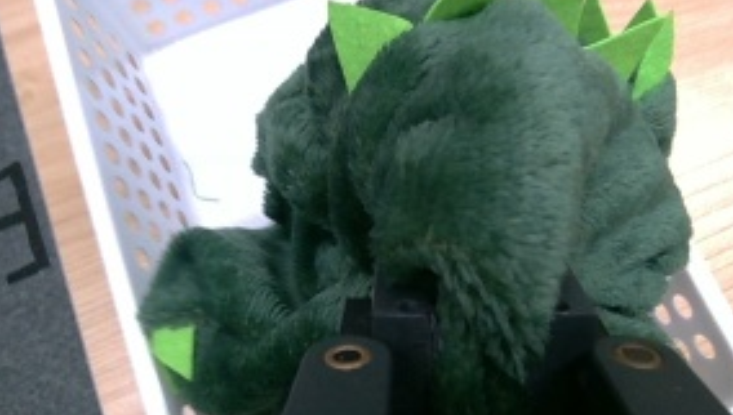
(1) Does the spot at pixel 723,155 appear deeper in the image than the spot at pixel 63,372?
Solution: no
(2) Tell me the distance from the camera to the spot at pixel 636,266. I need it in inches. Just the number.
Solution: 4.2
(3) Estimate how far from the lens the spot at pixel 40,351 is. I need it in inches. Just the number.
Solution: 34.3
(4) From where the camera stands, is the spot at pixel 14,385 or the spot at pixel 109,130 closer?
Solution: spot at pixel 109,130
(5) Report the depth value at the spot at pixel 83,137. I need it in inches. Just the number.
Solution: 7.7
